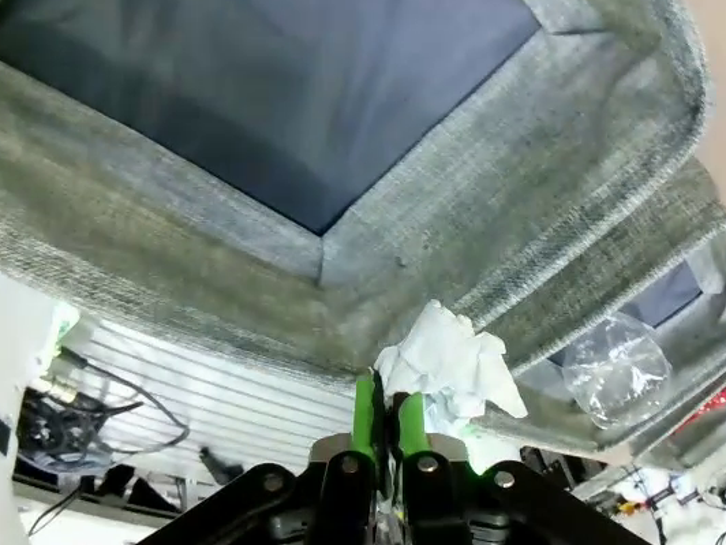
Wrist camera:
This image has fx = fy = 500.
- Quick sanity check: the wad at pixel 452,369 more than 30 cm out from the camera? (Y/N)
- N.
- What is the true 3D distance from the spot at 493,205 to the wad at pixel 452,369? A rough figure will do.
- Approximately 12 cm.
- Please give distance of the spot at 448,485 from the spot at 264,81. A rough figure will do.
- Approximately 18 cm.
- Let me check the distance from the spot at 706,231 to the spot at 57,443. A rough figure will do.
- Approximately 78 cm.
